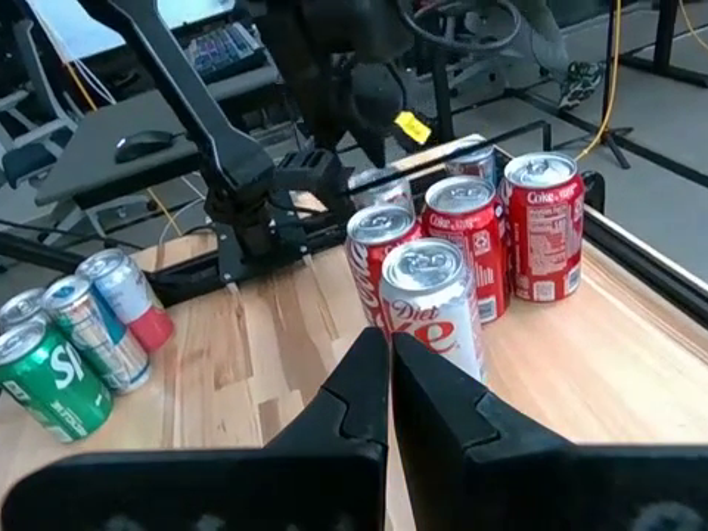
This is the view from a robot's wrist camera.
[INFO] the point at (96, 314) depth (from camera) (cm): 48.2
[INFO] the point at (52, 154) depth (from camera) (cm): 244.6
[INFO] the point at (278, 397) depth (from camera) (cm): 47.9
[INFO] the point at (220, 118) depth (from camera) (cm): 53.9
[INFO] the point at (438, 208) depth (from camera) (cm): 36.7
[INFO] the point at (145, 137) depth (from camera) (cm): 97.0
